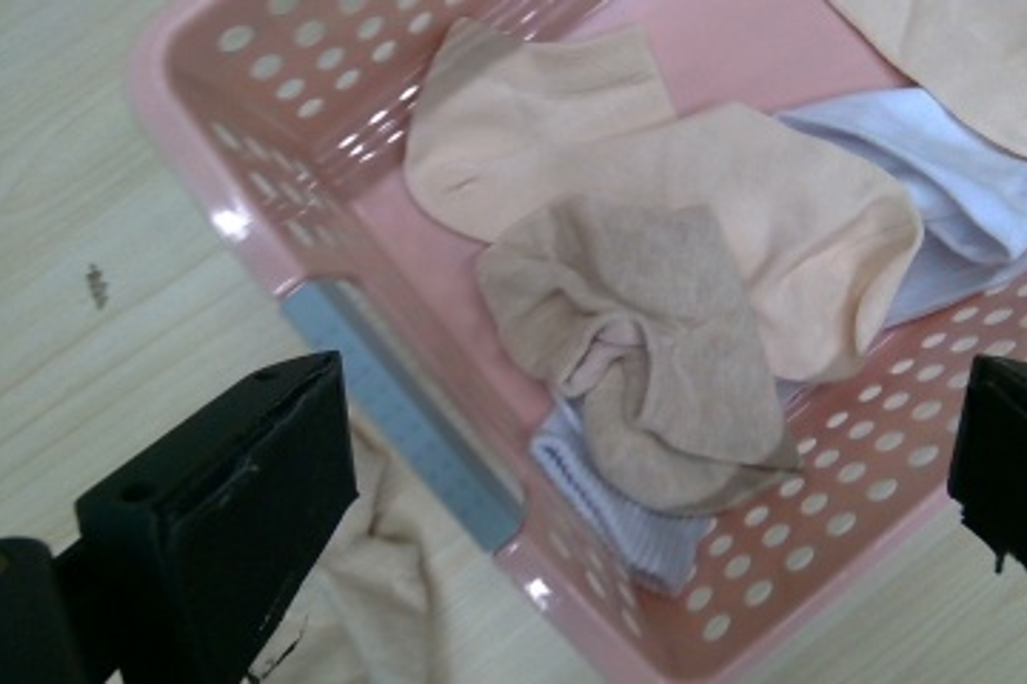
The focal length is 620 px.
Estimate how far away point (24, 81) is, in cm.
21.3
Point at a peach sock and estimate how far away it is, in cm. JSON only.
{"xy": [560, 121], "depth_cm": 22.0}
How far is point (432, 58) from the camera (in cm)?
21.6
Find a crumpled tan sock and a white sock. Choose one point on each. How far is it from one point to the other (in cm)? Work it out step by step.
Crumpled tan sock: at (660, 343), depth: about 20.1 cm
White sock: at (974, 200), depth: about 20.0 cm
Offset across the image: about 11.2 cm
Depth offset = 20.1 - 20.0 = 0.1 cm
Distance = sqrt(offset across the image^2 + depth offset^2) = sqrt(11.2^2 + 0.1^2) = 11.2 cm
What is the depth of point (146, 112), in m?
0.139
